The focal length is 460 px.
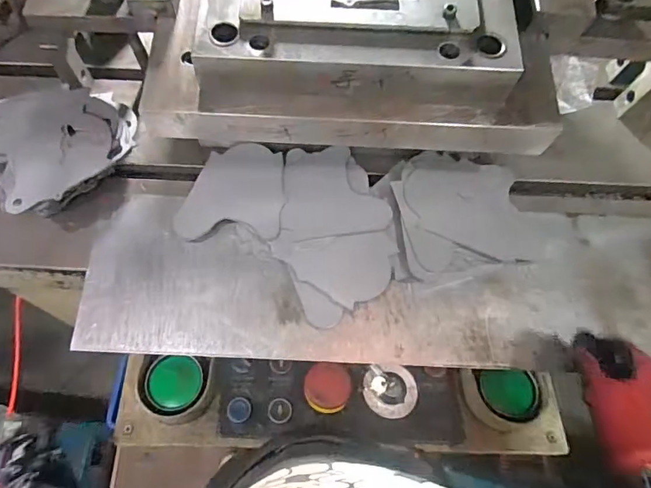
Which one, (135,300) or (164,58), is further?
(135,300)

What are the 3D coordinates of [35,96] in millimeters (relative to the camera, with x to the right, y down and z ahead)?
(-355, -181, 540)

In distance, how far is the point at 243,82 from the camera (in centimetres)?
46.0

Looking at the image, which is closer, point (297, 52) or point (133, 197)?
point (297, 52)

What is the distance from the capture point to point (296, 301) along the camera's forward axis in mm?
551

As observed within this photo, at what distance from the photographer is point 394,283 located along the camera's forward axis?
57.5cm

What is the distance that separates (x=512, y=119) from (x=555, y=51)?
5.86 inches

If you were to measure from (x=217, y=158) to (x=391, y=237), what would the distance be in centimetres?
24.8

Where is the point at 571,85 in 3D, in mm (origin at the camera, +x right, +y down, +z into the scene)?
(306, -200, 596)

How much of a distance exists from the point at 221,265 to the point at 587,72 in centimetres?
50.5

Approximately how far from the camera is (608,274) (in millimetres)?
610

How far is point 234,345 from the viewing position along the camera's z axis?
54.2 centimetres

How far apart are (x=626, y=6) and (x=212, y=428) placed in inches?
26.92

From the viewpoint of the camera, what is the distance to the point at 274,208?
57.5 cm

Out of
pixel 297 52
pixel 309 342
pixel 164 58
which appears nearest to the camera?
pixel 297 52

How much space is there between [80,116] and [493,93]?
0.466 meters

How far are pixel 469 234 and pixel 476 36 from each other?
22.7cm

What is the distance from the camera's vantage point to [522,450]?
58.7 cm

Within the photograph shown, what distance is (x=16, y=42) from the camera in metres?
0.675

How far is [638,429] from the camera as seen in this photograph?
0.439 m

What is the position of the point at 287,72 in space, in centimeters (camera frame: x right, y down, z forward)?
(-3.9, -17.4, 46.1)

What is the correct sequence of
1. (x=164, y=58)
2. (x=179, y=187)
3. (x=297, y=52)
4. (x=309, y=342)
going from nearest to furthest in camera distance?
(x=297, y=52), (x=164, y=58), (x=309, y=342), (x=179, y=187)

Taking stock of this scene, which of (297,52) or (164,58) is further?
(164,58)
